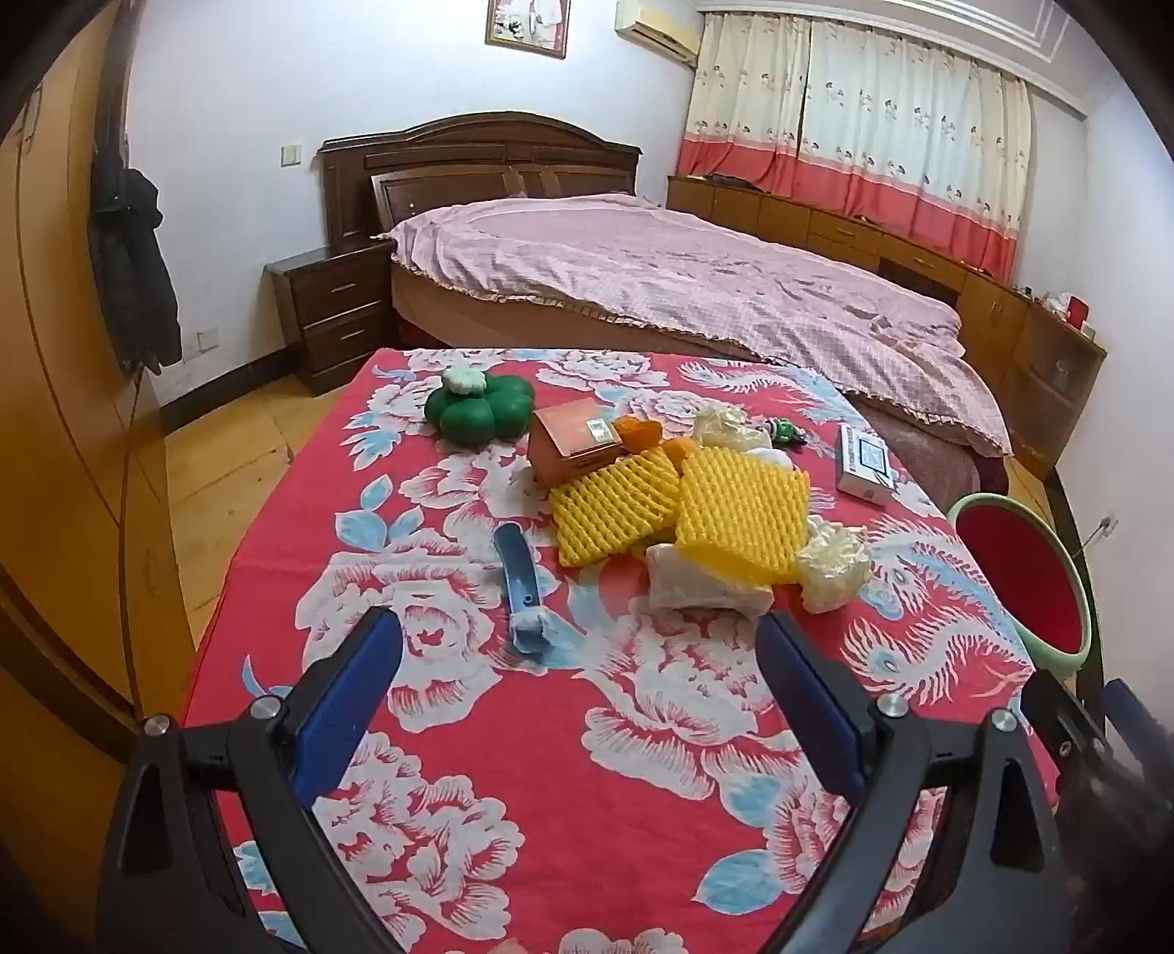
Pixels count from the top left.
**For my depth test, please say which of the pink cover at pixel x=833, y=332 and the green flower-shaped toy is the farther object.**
The pink cover

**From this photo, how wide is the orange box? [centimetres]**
5.7 cm

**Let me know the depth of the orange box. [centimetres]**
27.5 cm

